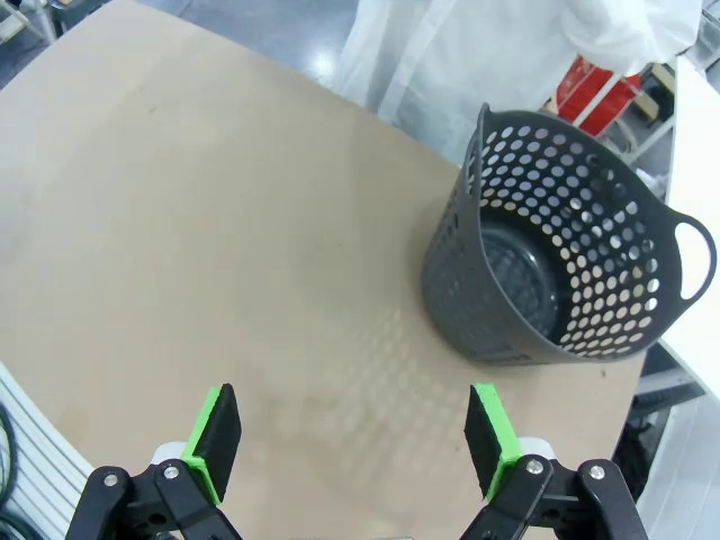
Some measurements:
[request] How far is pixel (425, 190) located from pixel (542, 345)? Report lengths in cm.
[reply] about 30.3cm
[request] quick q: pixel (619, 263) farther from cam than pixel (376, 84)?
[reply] nope
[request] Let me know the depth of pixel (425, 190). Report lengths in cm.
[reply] about 53.2cm
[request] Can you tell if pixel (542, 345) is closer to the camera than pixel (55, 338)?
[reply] yep
